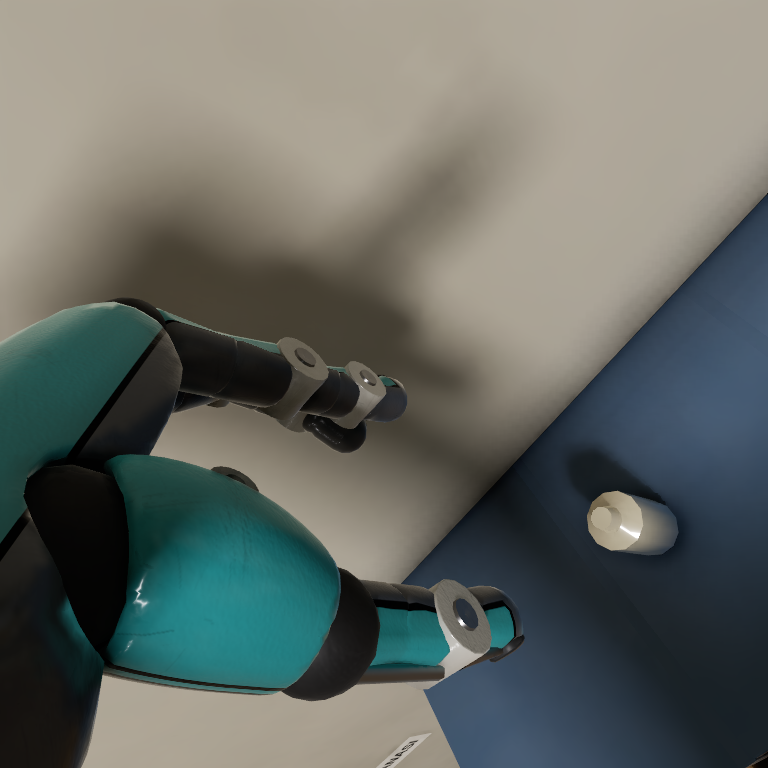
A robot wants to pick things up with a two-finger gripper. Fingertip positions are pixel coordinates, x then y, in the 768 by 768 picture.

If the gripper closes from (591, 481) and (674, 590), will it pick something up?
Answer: Yes

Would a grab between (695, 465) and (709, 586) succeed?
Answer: No

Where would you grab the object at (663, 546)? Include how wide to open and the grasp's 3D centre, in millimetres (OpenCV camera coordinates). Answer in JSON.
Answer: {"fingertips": [[631, 584], [647, 470]], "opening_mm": 44, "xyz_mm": [100, 56, 250]}

